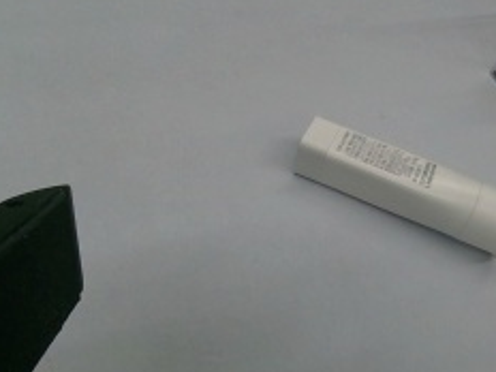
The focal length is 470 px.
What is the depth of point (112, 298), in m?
0.16
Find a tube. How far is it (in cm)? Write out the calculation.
Location: (411, 184)
Endpoints: (398, 215), (420, 160)
Size in pixels = √((420 − 398)² + (215 − 160)²) = 59 px
Real size ≈ 2.3 cm
Distance from the camera = focal length × real size ÷ size in pixels = 470 × 2.3 ÷ 59 = 18.3 cm
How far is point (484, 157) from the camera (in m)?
0.22
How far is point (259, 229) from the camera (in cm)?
18.2
